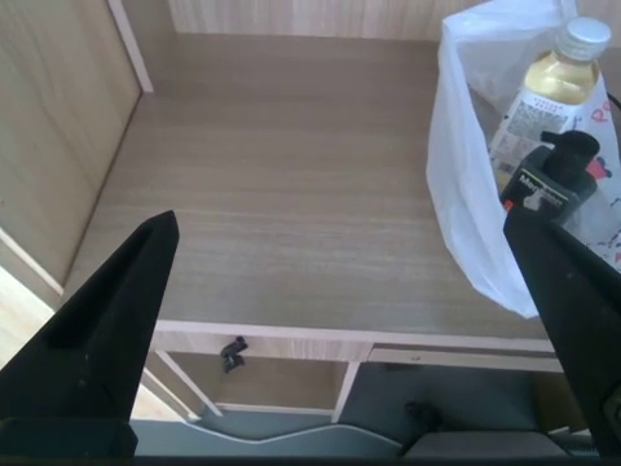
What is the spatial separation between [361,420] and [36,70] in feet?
3.175

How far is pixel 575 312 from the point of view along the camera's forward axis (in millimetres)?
99

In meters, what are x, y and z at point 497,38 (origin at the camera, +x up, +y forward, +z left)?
(0.228, 0.506, -0.219)

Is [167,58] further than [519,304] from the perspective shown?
Yes

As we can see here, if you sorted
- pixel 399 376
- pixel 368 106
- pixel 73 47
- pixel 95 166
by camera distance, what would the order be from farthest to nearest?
pixel 399 376
pixel 368 106
pixel 95 166
pixel 73 47

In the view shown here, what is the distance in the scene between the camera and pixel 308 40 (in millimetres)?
667

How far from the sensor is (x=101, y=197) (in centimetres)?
48.8

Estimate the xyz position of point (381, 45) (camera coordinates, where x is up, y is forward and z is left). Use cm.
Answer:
(28.9, 66.7, -10.9)

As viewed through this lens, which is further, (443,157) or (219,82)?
(219,82)

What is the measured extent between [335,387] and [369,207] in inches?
22.02

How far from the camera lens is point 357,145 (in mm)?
546

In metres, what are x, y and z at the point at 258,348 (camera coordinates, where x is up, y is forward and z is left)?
(-0.138, 0.501, 0.062)

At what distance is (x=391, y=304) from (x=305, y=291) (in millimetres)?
86

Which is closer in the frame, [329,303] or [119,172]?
[329,303]

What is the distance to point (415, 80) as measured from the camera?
623 mm

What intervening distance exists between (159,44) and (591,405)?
650 mm

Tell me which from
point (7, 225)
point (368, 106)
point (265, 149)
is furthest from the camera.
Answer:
point (368, 106)

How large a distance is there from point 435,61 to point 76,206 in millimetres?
534

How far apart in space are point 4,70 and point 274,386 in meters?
0.799

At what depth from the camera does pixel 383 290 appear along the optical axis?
17.03 inches

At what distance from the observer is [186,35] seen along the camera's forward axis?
66.4 cm

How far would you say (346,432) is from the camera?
1016mm

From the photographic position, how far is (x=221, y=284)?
0.431 meters
